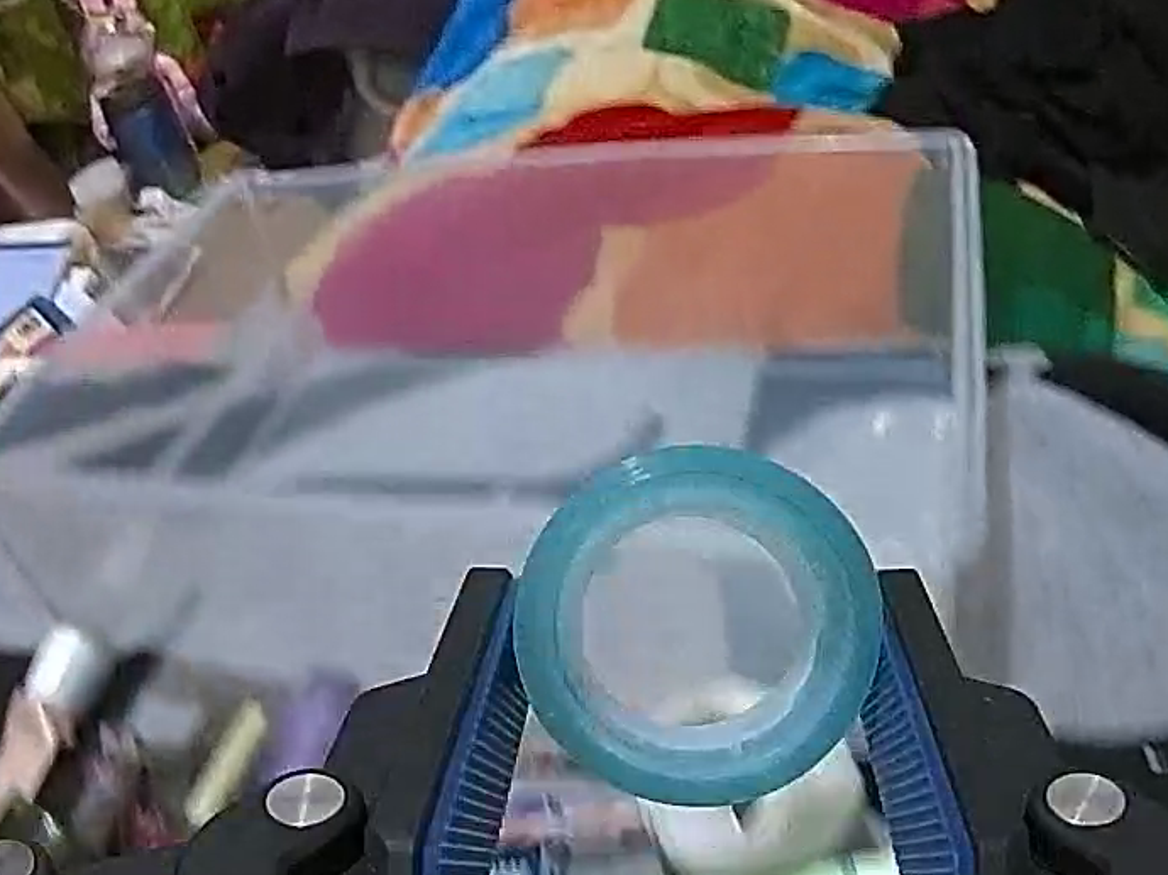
the teal tape roll_width (cm) = 3.8
the teal tape roll distance from lens (cm) = 9.9
